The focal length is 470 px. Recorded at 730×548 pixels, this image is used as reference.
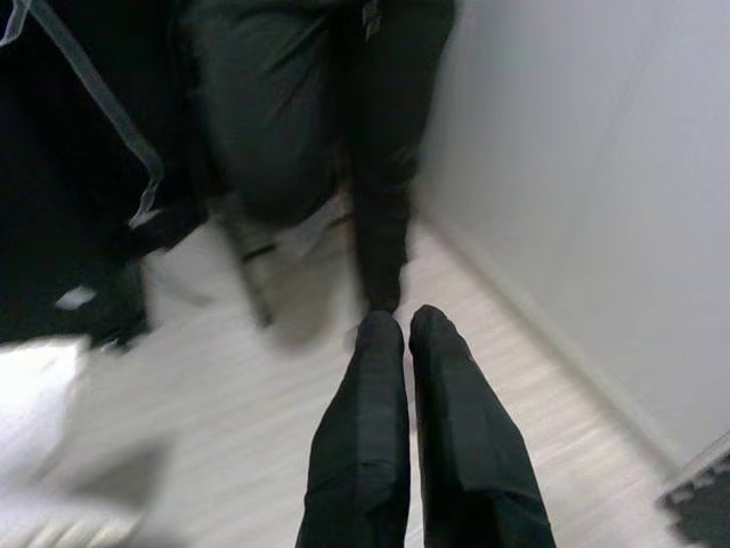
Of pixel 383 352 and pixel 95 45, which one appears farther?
pixel 95 45

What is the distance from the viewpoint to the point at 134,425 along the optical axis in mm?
884

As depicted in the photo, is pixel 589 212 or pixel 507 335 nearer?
pixel 589 212

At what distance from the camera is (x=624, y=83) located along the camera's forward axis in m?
0.641

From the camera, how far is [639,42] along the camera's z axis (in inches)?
23.79

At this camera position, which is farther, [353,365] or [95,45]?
[95,45]

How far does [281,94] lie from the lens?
21.15 inches

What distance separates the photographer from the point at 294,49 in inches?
21.00

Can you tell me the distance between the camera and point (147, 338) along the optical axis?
3.355 feet

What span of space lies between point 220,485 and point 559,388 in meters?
0.666

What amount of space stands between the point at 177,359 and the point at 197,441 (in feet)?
0.653

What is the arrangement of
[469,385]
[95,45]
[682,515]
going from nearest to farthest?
[469,385], [682,515], [95,45]

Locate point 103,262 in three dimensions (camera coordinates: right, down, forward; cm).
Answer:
(-50.7, -2.0, 88.1)

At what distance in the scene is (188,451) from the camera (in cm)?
85.1

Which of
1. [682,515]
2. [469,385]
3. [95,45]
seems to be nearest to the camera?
[469,385]

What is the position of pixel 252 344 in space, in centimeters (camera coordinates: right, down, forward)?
(-25.2, 15.5, 100.7)

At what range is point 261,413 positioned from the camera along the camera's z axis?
89.5 centimetres

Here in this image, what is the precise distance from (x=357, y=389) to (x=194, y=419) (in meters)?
0.924

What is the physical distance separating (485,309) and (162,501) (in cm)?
74.4

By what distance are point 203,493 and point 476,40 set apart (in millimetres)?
963

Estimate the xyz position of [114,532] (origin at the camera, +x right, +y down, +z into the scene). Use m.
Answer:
(-0.262, 0.268, 0.475)

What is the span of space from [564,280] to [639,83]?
36.9cm

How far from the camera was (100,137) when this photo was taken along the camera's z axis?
991mm
